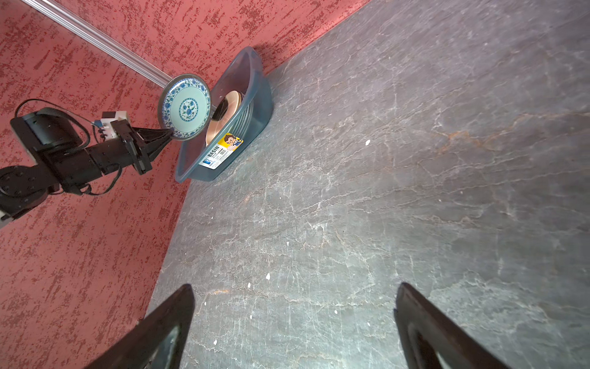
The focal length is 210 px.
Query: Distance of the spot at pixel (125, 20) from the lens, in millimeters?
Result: 564 mm, roughly.
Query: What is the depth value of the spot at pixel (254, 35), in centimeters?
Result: Estimated at 52.6 cm.
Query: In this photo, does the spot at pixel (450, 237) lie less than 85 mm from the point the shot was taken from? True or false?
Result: False.
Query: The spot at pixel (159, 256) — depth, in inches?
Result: Depth: 27.5 in.
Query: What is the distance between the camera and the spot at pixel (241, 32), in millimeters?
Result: The camera is 527 mm from the spot at pixel (241, 32).
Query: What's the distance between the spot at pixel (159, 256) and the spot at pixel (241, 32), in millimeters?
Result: Roughly 697 mm in a straight line.
